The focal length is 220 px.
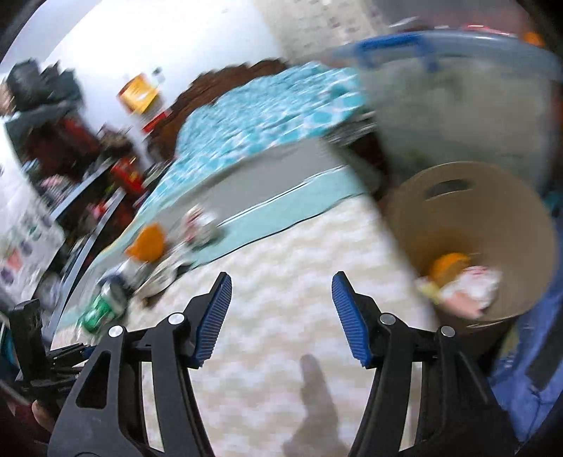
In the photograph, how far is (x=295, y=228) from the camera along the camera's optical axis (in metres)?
0.258

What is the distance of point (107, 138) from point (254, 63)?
1763 mm

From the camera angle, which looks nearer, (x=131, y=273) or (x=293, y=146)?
(x=131, y=273)

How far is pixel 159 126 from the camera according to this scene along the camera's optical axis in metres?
1.924

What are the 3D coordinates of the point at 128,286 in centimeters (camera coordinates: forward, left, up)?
(29.8, 26.5, -10.3)

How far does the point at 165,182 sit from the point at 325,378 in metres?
1.071

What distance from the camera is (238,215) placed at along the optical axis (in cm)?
34.6

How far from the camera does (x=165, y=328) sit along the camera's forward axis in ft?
0.221

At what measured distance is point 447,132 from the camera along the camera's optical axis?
0.763ft

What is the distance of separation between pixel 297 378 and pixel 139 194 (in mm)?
2337

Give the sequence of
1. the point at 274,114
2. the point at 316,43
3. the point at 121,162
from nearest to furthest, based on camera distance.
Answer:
the point at 274,114, the point at 316,43, the point at 121,162

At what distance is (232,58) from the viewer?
5.817ft

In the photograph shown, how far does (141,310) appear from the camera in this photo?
27.4 cm

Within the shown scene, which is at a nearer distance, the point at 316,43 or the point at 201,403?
the point at 201,403

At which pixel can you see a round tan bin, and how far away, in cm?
[468, 211], 23.0 cm

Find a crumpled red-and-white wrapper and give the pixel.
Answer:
(471, 288)

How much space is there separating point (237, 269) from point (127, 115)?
2605 millimetres

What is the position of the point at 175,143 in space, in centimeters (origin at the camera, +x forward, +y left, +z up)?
(202.7, 114.8, 89.7)

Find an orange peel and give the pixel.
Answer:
(448, 265)

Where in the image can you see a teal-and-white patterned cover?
[267,113]

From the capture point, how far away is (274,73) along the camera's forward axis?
1.904 meters

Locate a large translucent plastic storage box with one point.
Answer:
(457, 105)
